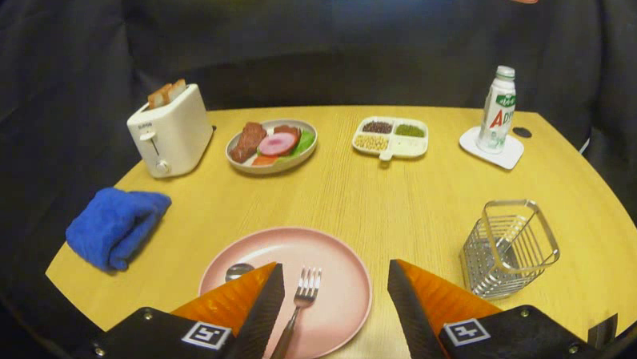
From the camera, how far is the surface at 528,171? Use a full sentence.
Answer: Along the camera's viewing axis, the surface at 528,171 is 0.397 m out.
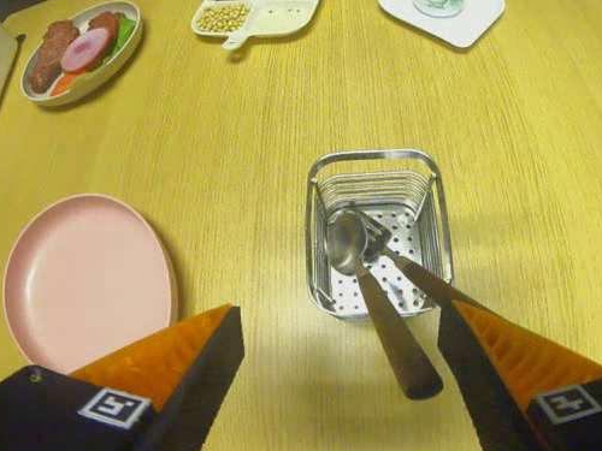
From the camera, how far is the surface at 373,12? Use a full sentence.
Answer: Along the camera's viewing axis, the surface at 373,12 is 0.398 m out.
